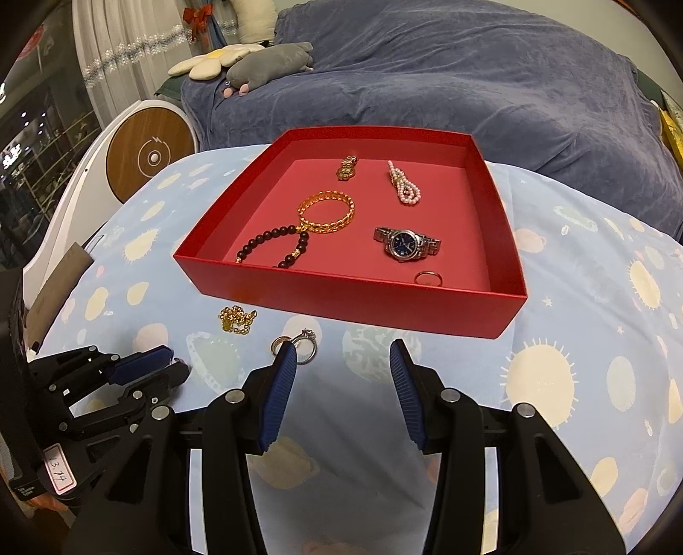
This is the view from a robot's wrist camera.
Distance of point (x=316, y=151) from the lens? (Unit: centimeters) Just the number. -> 32.5
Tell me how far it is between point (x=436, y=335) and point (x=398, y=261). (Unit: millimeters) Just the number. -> 69
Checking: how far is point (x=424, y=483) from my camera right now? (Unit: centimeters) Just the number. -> 10.5
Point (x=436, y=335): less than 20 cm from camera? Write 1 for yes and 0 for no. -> 1
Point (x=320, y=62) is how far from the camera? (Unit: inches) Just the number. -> 38.6
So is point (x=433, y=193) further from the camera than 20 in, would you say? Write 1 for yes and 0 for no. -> 0
